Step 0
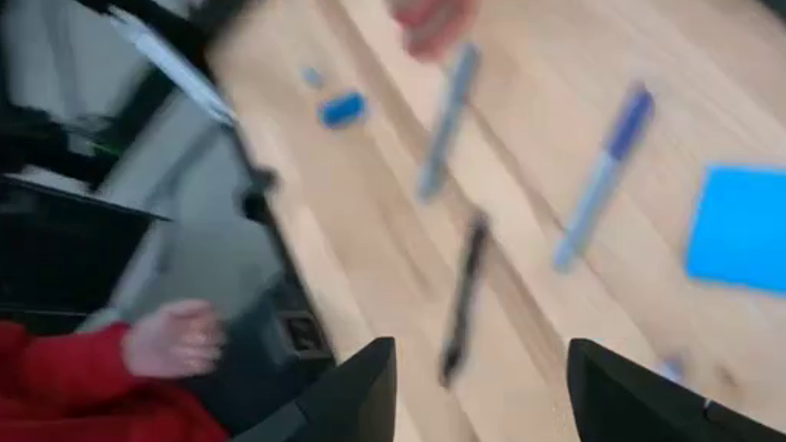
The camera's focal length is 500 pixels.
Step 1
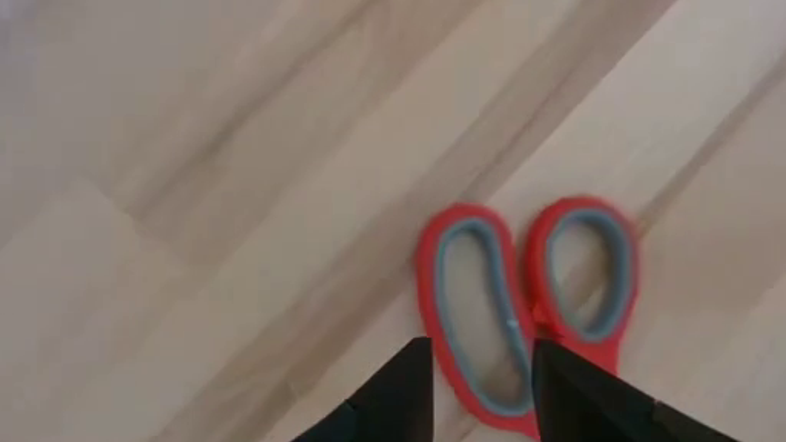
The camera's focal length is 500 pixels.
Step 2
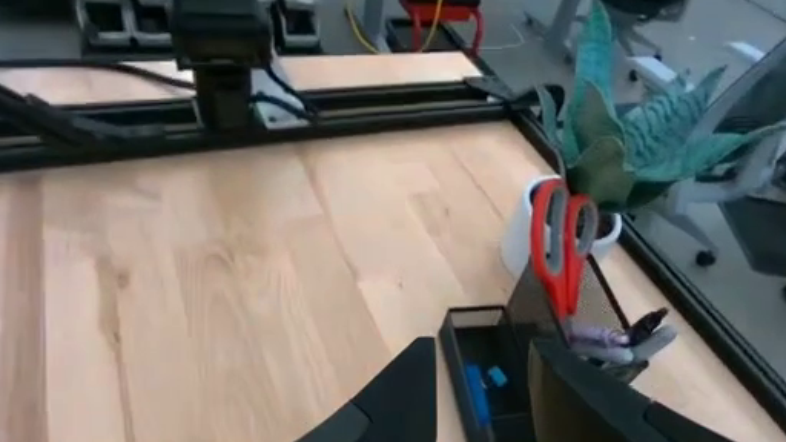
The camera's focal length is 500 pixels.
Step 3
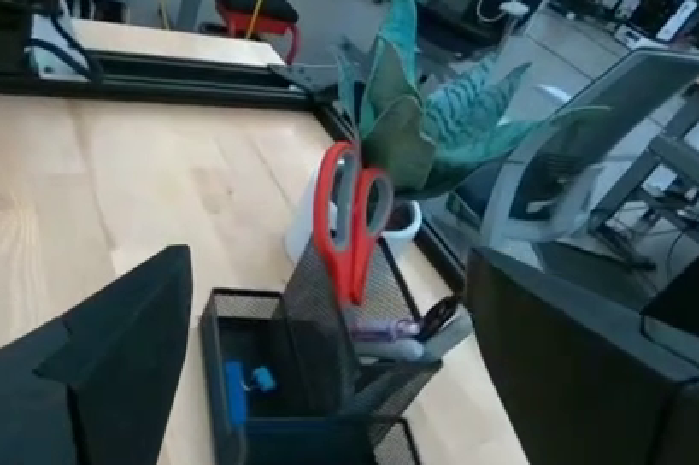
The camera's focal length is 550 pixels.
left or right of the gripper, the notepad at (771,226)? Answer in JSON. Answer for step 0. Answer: {"value": "right"}
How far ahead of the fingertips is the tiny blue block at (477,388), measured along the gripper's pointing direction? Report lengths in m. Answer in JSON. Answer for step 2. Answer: {"value_m": 0.234}
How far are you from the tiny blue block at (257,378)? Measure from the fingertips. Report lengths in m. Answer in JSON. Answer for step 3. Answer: {"value_m": 0.276}
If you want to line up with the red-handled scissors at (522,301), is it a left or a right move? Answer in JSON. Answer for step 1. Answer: {"value": "right"}
